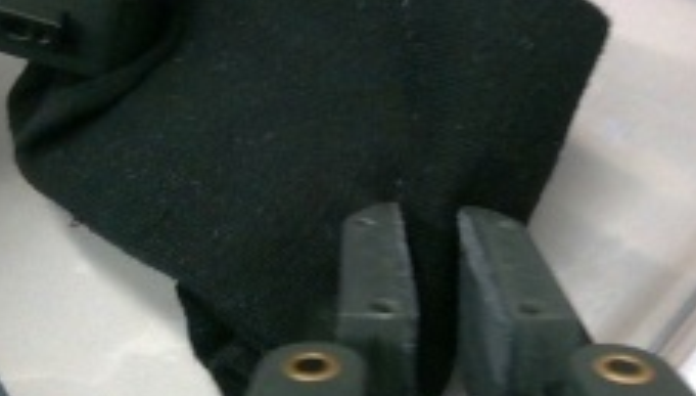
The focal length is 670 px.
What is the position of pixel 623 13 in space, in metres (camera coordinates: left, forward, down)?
(-0.059, 0.141, -0.039)

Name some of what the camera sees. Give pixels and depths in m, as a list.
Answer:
- sock (338,81): 0.122 m

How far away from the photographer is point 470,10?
102 millimetres

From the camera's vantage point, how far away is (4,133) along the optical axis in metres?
0.19

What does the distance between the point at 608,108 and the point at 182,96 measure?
8.7cm

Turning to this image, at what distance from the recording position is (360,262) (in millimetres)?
83

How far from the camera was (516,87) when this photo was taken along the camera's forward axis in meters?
0.10

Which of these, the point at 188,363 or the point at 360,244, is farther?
the point at 188,363

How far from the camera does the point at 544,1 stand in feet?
0.32

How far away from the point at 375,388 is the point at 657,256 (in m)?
0.07

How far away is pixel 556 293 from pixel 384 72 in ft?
0.19

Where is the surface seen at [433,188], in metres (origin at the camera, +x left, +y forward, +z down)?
(-0.013, 0.097, -0.001)

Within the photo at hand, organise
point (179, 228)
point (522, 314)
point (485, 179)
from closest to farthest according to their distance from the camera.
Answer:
point (522, 314), point (485, 179), point (179, 228)

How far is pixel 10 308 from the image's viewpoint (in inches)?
6.15

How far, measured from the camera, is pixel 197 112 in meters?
0.14

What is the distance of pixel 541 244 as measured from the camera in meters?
0.12

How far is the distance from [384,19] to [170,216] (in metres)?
0.05
